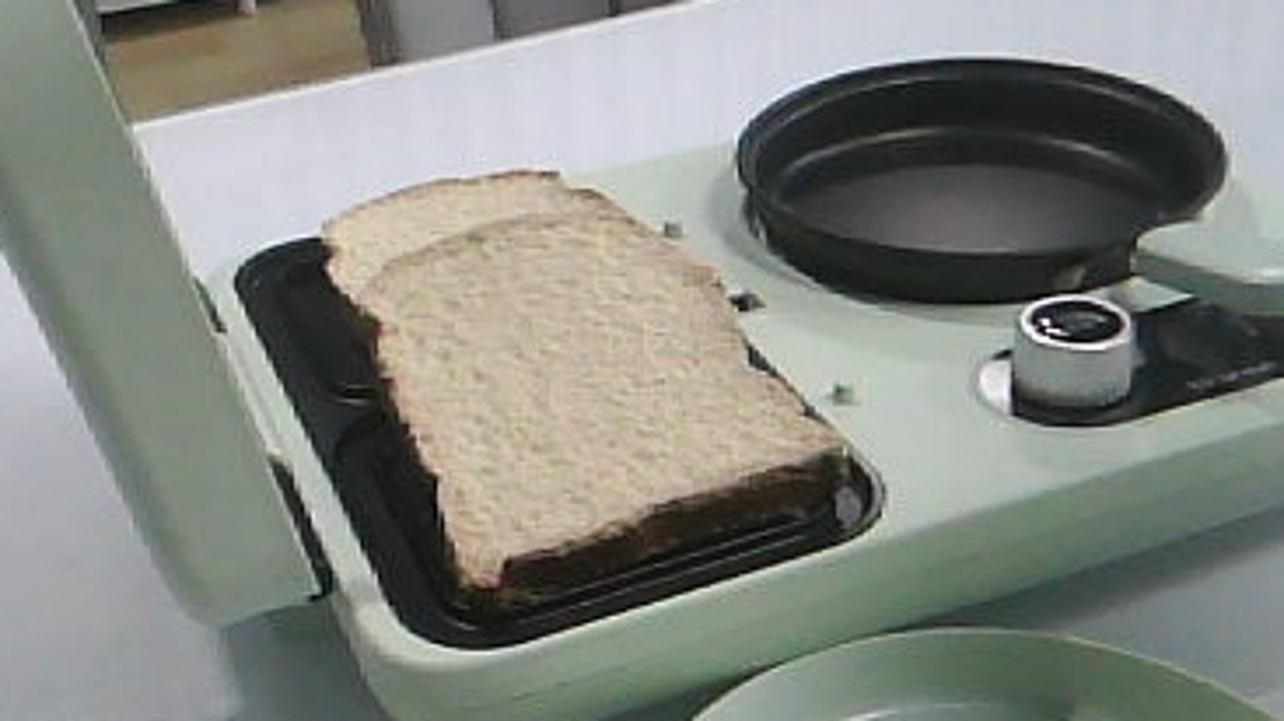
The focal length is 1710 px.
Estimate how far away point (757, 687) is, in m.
0.449
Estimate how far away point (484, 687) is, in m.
0.417
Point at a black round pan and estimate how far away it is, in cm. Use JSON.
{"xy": [967, 176], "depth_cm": 63.2}
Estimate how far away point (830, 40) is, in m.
0.911
